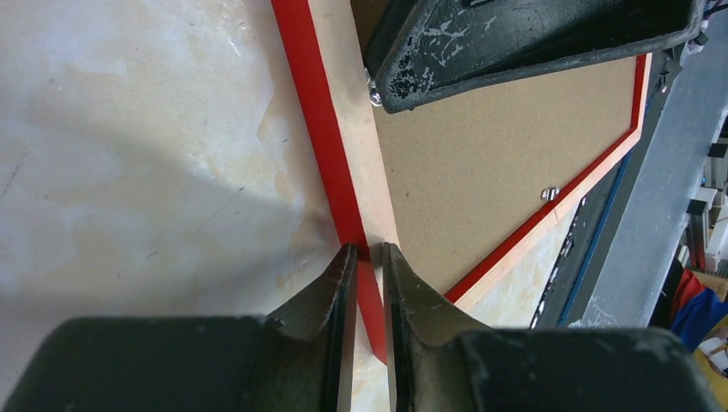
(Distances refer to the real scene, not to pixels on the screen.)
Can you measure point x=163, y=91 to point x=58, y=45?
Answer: about 0.024 m
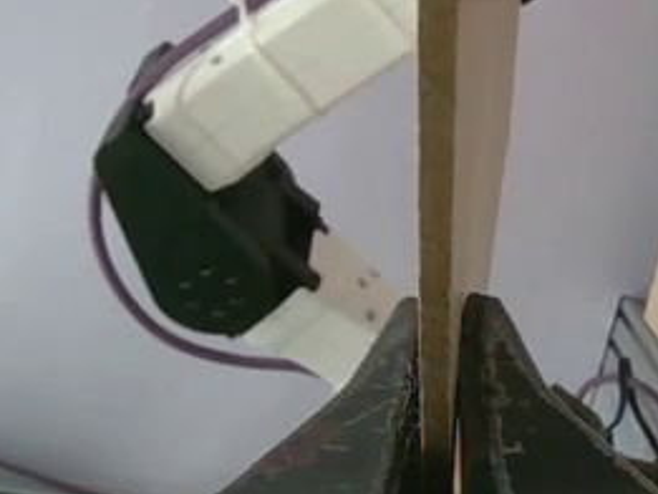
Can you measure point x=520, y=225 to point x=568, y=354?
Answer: about 0.134 m
